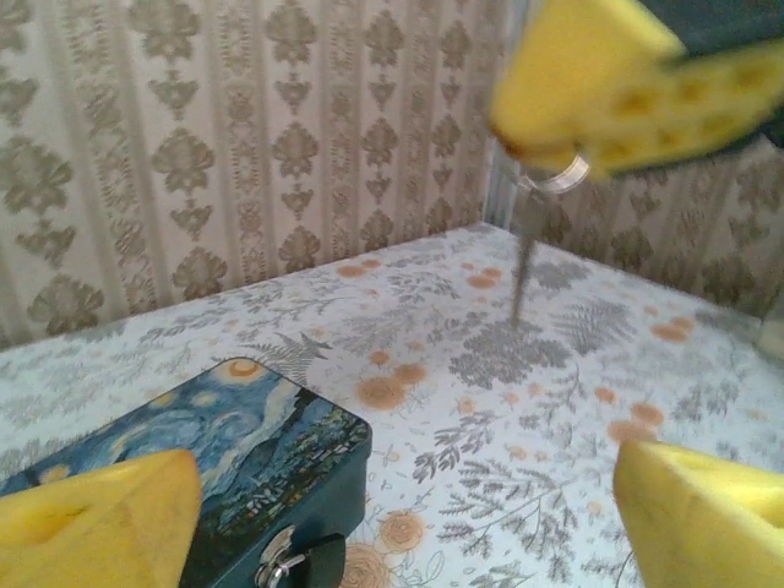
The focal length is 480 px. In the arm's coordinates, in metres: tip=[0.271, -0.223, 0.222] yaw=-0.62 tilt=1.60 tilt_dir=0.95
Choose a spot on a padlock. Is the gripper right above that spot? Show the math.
Padlock: at (314, 566)
Going straight down, the gripper lands: below the image
Gap right in the image: about -0.040 m
Gap up in the image: about 0.099 m
Image right, in the arm's axes = (cos(yaw), sin(yaw)) = (cos(-0.62), sin(-0.62)) = (0.814, -0.581)
Image up, in the arm's axes = (-sin(yaw), cos(yaw)) = (0.581, 0.814)
Move = gap right * image right + gap up * image up = -0.040 * (0.814, -0.581) + 0.099 * (0.581, 0.814) = (0.025, 0.104) m
New position = tip + move = (0.271, -0.223) + (0.025, 0.104) = (0.296, -0.119) m
Distance to move = sqrt(0.025^2 + 0.104^2) = 0.107 m
Lined up (within 0.02 m)? 0.107 >= 0.02, so no
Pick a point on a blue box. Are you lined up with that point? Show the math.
Blue box: at (233, 422)
Going straight down, the gripper lands: below the image
Gap right in the image: about -0.096 m
Gap up in the image: about 0.159 m
Image right, in the arm's axes = (cos(yaw), sin(yaw)) = (cos(-0.62), sin(-0.62)) = (0.814, -0.581)
Image up, in the arm's axes = (-sin(yaw), cos(yaw)) = (0.581, 0.814)
Move = gap right * image right + gap up * image up = -0.096 * (0.814, -0.581) + 0.159 * (0.581, 0.814) = (0.014, 0.185) m
New position = tip + move = (0.271, -0.223) + (0.014, 0.185) = (0.285, -0.038) m
Distance to move = sqrt(0.014^2 + 0.185^2) = 0.186 m
Lined up (within 0.02 m)? 0.186 >= 0.02, so no
